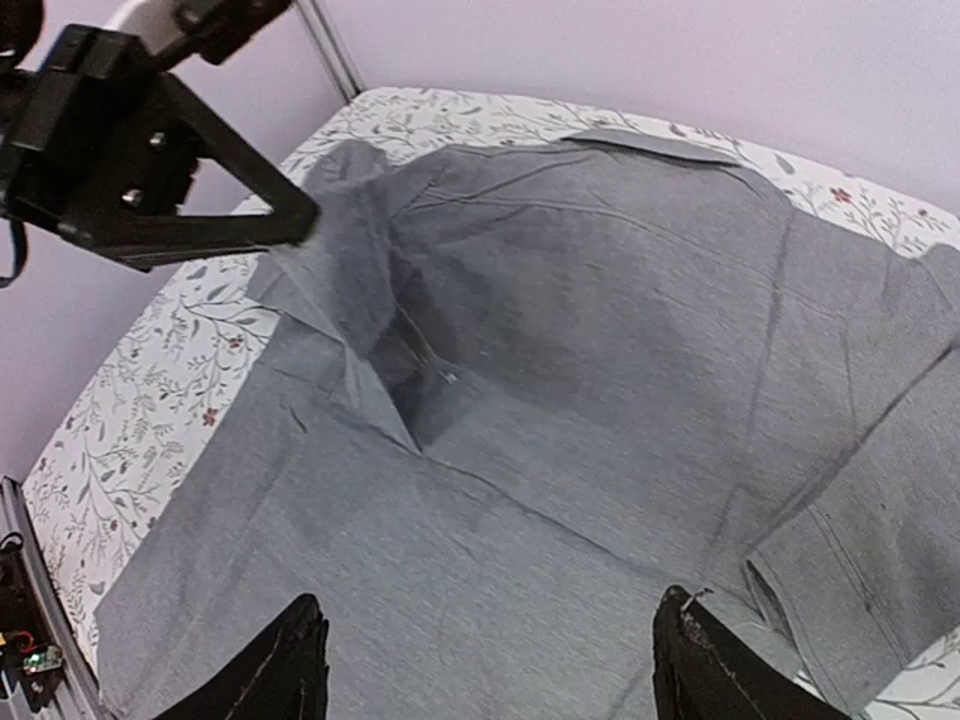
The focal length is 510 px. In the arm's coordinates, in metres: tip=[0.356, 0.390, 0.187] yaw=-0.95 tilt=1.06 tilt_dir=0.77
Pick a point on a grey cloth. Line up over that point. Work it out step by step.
Grey cloth: pixel (567, 378)
Spot straight below the gripper: (577, 643)
Offset right in the image ≈ 0.008 m
Offset up in the image ≈ 0.159 m
Image right, in the arm's axes = (cos(yaw), sin(yaw)) = (cos(-0.95), sin(-0.95)) = (0.582, -0.813)
Image up, in the arm's axes = (-sin(yaw), cos(yaw)) = (0.813, 0.582)
Move = offset right × image right + offset up × image up = 0.008 × (0.582, -0.813) + 0.159 × (0.813, 0.582) = (0.134, 0.086) m
Goal = tip + move = (0.356, 0.390) + (0.134, 0.086) = (0.490, 0.476) m
Distance to move = √(0.134² + 0.086²) = 0.159 m
Lined up to begin with (within 0.02 m)? 0.159 ≥ 0.02, so no
